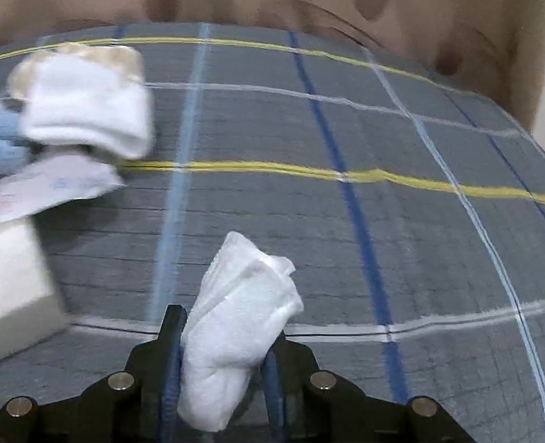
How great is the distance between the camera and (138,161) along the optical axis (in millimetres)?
200

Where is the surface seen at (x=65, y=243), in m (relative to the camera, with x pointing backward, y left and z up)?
(-0.150, 0.104, -0.011)

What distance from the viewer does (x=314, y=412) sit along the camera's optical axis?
0.236 feet

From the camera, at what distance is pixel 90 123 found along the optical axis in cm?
15.9

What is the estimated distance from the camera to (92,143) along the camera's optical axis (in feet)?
0.53

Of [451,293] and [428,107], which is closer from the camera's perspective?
[451,293]

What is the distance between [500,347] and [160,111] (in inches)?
10.90

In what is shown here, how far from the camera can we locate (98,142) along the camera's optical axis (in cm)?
16.2

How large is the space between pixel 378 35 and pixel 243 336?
454mm

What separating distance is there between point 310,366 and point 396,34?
18.41 inches

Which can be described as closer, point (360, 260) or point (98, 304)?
point (98, 304)

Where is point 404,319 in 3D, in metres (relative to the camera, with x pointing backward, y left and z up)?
(-0.153, -0.065, -0.047)

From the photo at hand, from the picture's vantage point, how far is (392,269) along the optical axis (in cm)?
17.3

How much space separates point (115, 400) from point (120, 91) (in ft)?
0.59

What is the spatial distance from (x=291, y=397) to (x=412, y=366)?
0.294 feet

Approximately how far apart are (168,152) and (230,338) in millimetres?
153

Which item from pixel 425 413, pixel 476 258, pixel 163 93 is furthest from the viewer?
pixel 163 93

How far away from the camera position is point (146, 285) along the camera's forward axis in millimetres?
144

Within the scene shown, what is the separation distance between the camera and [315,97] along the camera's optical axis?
291mm

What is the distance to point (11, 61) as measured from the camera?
0.937ft

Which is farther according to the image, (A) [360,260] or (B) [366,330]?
(A) [360,260]

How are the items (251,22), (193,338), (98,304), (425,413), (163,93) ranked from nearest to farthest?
1. (425,413)
2. (193,338)
3. (98,304)
4. (163,93)
5. (251,22)

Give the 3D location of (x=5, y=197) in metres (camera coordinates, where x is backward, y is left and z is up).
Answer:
(-0.125, 0.125, 0.012)
